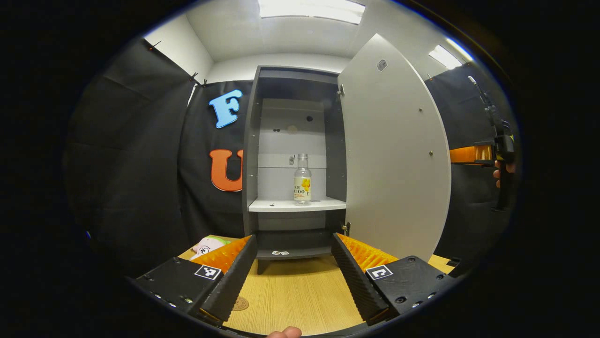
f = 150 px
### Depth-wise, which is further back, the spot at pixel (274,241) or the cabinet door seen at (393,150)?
The spot at pixel (274,241)

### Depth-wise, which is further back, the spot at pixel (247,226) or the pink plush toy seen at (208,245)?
The pink plush toy seen at (208,245)

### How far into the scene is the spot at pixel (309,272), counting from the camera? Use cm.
45 centimeters

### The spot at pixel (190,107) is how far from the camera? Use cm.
85 centimeters

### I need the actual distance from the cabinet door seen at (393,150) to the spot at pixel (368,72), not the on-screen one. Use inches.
12 inches

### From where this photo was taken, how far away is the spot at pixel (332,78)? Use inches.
21 inches

